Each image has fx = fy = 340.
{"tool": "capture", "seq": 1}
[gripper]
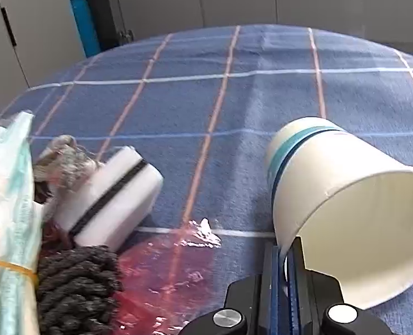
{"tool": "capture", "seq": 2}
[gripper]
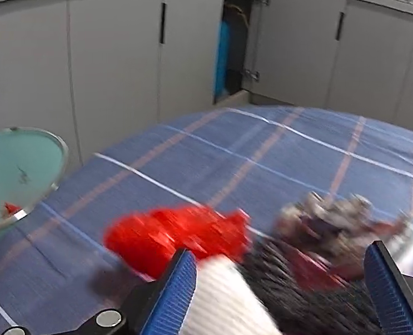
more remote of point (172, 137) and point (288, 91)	Point (288, 91)
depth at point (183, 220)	21.2 cm
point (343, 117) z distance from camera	46.7 cm
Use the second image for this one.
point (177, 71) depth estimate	134.1 cm
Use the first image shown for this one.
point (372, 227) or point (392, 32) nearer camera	Point (372, 227)
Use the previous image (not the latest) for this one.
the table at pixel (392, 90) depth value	25.8 cm
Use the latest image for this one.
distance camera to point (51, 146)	42.4 cm
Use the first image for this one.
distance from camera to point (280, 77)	30.4 cm
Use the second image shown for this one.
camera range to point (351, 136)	42.5 cm
